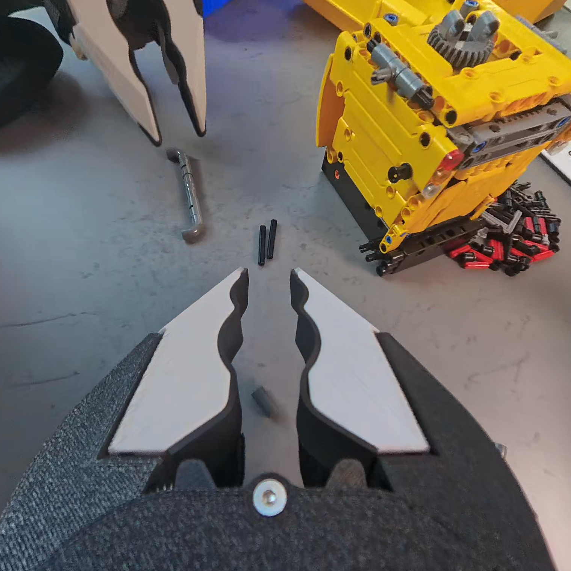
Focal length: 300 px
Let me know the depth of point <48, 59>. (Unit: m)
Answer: 0.261 metres
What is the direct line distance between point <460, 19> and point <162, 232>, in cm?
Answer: 19.3 centimetres
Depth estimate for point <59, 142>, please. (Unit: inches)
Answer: 9.6 inches
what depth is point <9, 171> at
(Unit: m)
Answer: 0.226 metres
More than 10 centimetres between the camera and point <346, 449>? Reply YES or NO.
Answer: NO
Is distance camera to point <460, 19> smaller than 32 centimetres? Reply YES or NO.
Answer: YES
